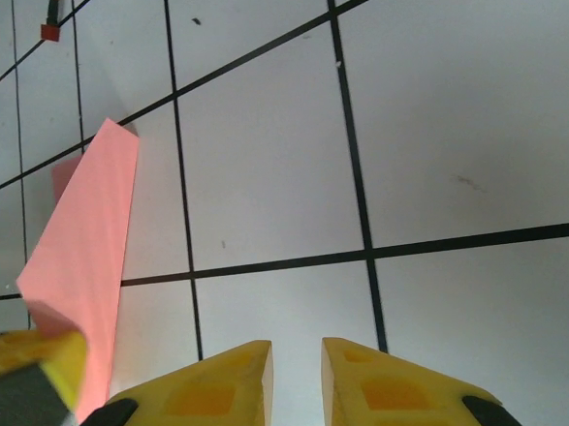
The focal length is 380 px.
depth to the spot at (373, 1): 14.9 centimetres.
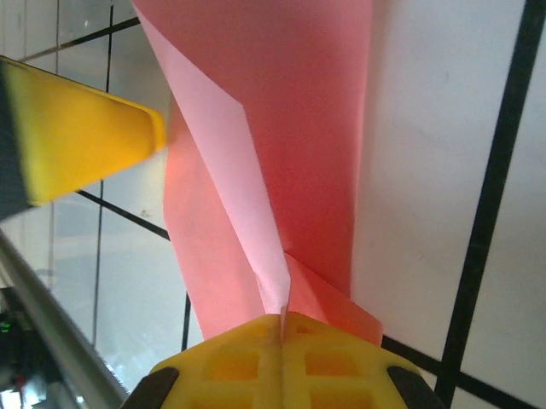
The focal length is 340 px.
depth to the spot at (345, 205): 9.2 centimetres.
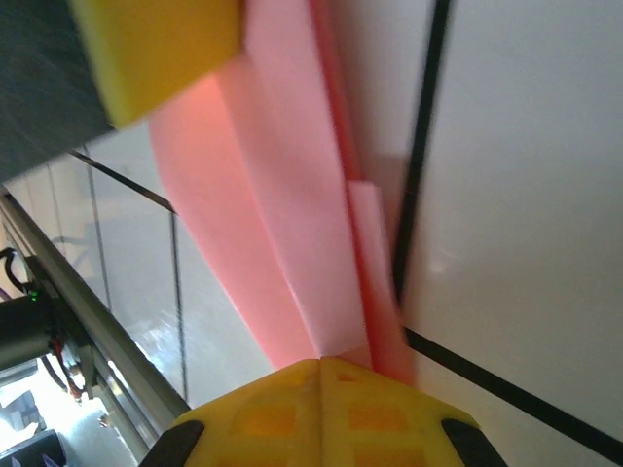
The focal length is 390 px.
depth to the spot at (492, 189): 6.2 centimetres.
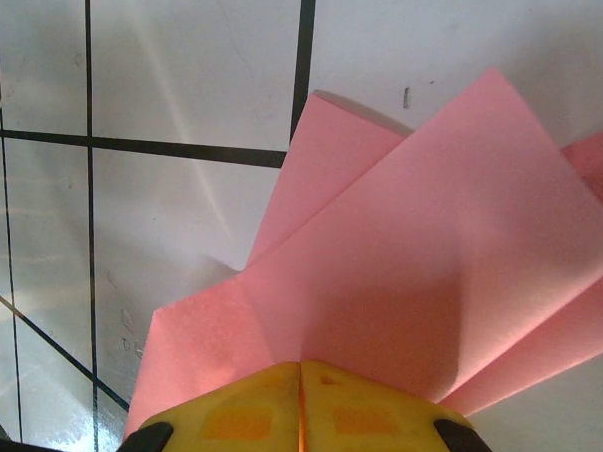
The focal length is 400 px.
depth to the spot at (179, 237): 12.0 centimetres.
